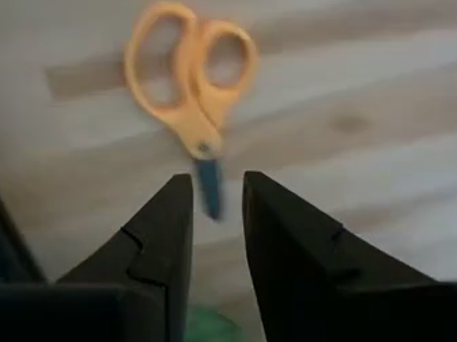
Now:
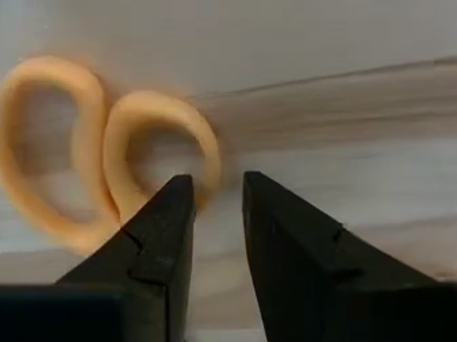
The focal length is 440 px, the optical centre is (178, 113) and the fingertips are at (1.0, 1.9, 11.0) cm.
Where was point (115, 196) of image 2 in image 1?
[200, 86]
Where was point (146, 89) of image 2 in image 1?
[222, 22]
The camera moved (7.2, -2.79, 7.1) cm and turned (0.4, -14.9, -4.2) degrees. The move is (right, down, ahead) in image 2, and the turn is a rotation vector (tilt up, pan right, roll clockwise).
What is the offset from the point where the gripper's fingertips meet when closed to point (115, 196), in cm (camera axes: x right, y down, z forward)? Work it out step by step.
In image 1: (200, 86)
Lens distortion: small
With the camera's turn undone = (200, 86) rotated by (-0.4, 14.9, 4.2) degrees = (321, 94)
Disparity in x = 321 - 115 = 206 px
Pixels from centre = 321 - 178 = 143 px
Depth = (focal length · move right - pixels from centre · move ahead) / disparity = (440 · 7.2 - 143 · 7.1) / 206 = (3168 - 1015.3) / 206 = 2152.7 / 206 = 10.4 cm
Right of the camera = (x - centre x) · depth / focal length = (115 - 178) · 10.4 / 440 = -1.5 cm
Down from the camera = (y - centre y) · depth / focal length = (196 - 113) · 10.4 / 440 = 2.0 cm
Offset = (right, down, depth) - fingertips = (-1.5, 2.0, 10.4) - (1.0, 1.9, 11.0) = (-2.5, 0.1, -0.6) cm
Between the fingers? maybe
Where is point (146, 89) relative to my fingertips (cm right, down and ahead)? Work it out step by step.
In image 1: (222, 22)
Lens distortion: small
With the camera's turn undone = (222, 22) rotated by (-0.4, 14.9, 4.2) degrees = (350, 27)
Disparity in x = 350 - 146 = 204 px
Pixels from centre = 350 - 178 = 172 px
Depth = (focal length · move right - pixels from centre · move ahead) / disparity = (440 · 7.2 - 172 · 7.1) / 204 = (3168 - 1221.2) / 204 = 1946.8 / 204 = 9.5 cm
Right of the camera = (x - centre x) · depth / focal length = (146 - 178) · 9.5 / 440 = -0.7 cm
Down from the camera = (y - centre y) · depth / focal length = (89 - 113) · 9.5 / 440 = -0.5 cm
Offset = (right, down, depth) - fingertips = (-0.7, -0.5, 9.5) - (1.0, 1.9, 11.0) = (-1.7, -2.4, -1.5) cm
Between the fingers? no
